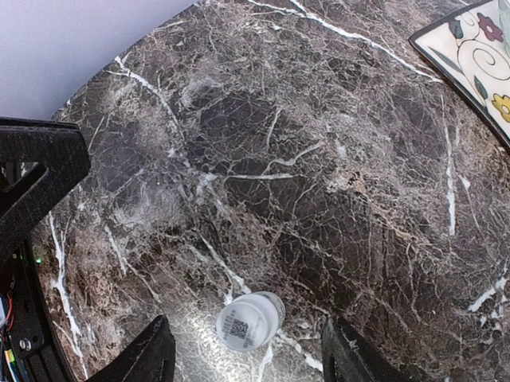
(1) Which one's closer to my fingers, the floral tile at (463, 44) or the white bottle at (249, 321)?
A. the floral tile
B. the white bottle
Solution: B
